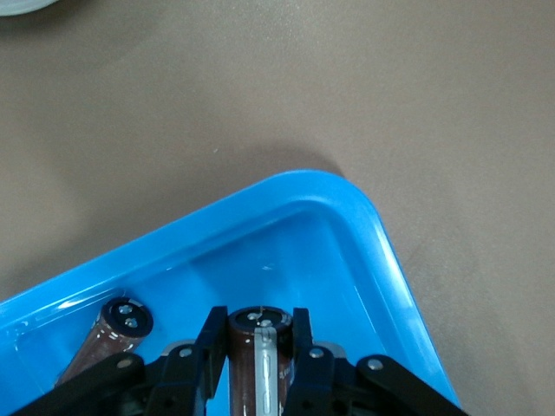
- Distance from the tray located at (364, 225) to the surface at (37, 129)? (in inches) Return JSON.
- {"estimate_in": 7.3}
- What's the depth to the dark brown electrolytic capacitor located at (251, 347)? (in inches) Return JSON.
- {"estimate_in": 5.2}
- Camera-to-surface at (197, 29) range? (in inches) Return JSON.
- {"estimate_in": 6.6}
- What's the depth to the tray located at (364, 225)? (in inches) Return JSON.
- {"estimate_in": 5.8}
